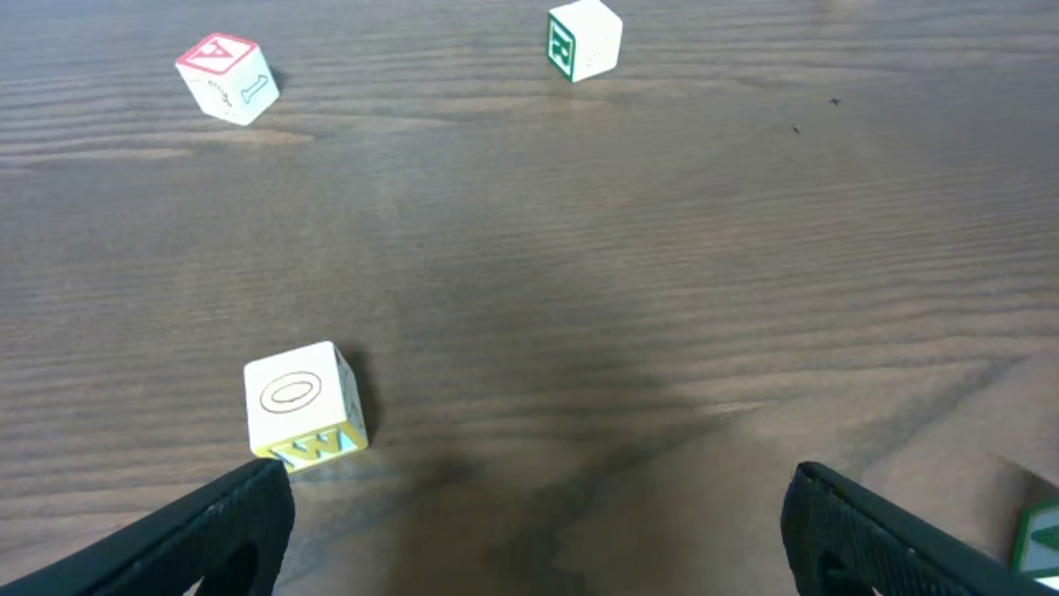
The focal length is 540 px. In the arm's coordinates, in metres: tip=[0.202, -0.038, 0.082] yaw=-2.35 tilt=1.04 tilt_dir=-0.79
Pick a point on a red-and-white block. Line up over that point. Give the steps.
Red-and-white block: at (222, 67)
Going straight down, the gripper lands at: (524, 563)
Gap right in the image ≈ -0.153 m
Gap up in the image ≈ 0.213 m
Image right, in the arm's axes = (cos(yaw), sin(yaw)) = (cos(-2.35), sin(-2.35)) = (-0.703, -0.711)
Image up, in the arm's axes = (-sin(yaw), cos(yaw)) = (0.711, -0.703)
Move = gap right × image right + gap up × image up = -0.153 × (-0.703, -0.711) + 0.213 × (0.711, -0.703) = (0.259, -0.041) m
Target = tip + move = (0.202, -0.038) + (0.259, -0.041) = (0.461, -0.079) m
Distance to move = √(0.259² + (-0.041)²) = 0.262 m
Lined up before moving (within 0.02 m)? 0.262 ≥ 0.02, so no
